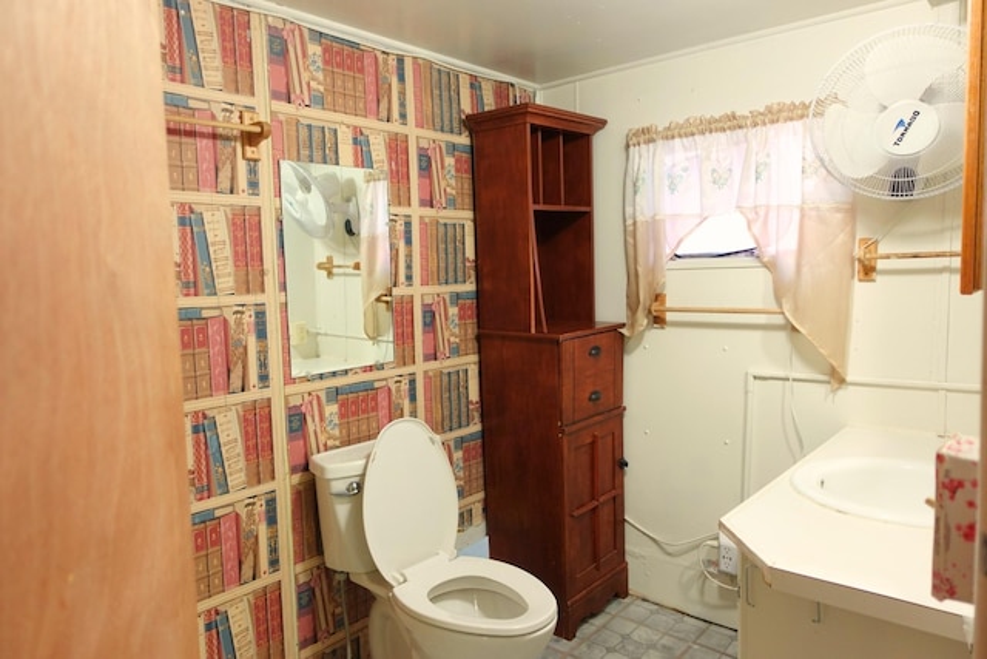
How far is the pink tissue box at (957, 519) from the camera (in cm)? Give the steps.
Endpoints: (957, 435), (951, 600)
Physical size ≈ 11.3 cm
Apparent size = √((957 - 951)² + (600 - 435)²) = 165 px
Focal length ≈ 650 px
Depth = focal length × physical size / apparent size = 650 × 11.3 / 165 = 44.5 cm
